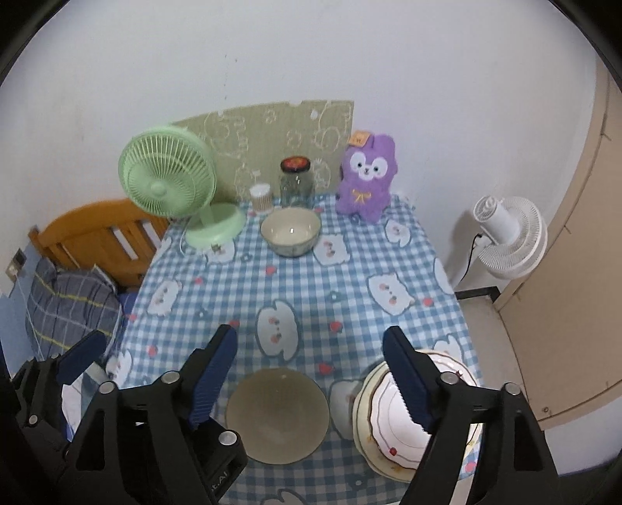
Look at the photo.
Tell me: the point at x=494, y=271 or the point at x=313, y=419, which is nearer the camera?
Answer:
The point at x=313, y=419.
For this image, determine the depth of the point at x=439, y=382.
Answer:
71 millimetres.
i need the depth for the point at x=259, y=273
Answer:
498 millimetres.
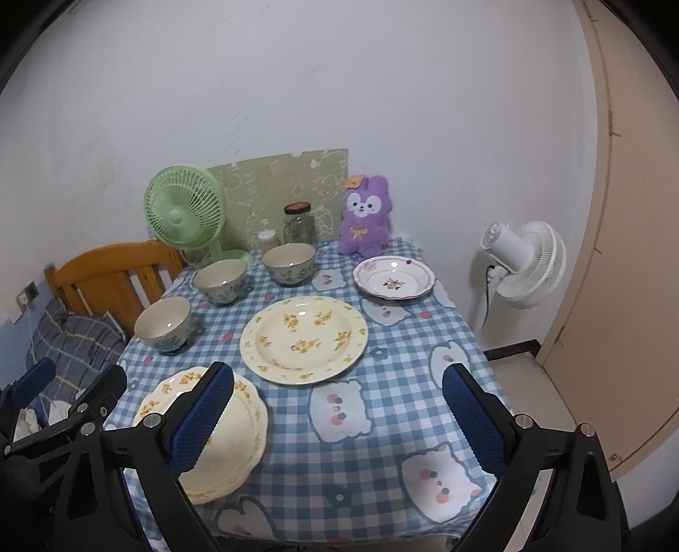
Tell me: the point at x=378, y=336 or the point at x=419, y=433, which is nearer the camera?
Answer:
The point at x=419, y=433.
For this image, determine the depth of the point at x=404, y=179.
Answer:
695 millimetres.
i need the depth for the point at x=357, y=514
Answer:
205 millimetres.
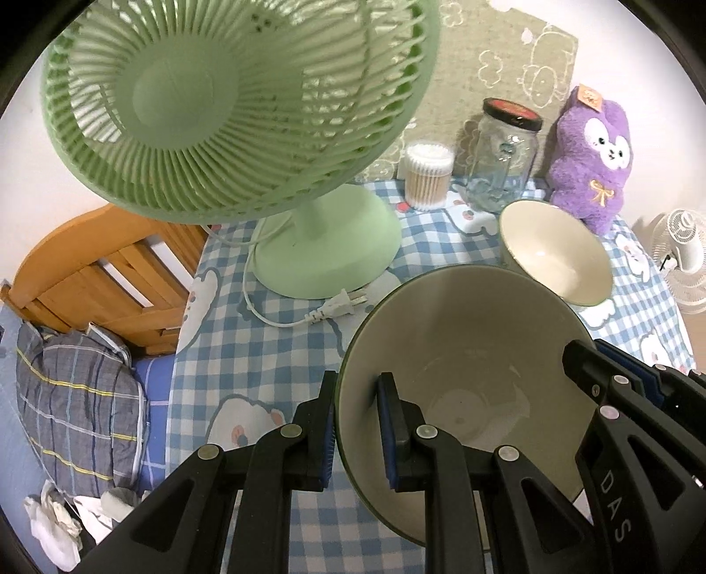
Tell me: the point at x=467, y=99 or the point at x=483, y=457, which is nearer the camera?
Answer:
The point at x=483, y=457.
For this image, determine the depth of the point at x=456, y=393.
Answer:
145 millimetres.
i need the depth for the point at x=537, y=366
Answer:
123 millimetres.
